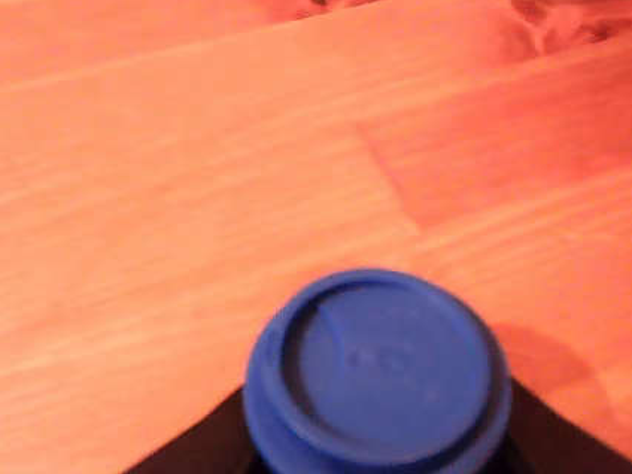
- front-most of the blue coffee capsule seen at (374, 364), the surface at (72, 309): the blue coffee capsule seen at (374, 364)
